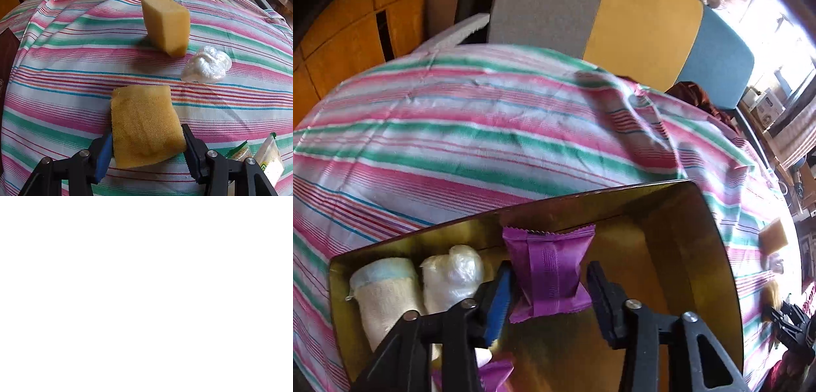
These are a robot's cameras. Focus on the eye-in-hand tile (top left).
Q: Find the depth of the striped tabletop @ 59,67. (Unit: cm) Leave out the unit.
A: 16.0
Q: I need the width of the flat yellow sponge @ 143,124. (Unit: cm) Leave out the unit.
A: 5.4
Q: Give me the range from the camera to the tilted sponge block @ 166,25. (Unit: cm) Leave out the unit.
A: 12.2
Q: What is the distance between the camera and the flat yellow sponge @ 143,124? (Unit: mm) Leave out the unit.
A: 104
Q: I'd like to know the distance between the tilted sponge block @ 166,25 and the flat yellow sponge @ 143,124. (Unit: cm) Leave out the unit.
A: 9.3
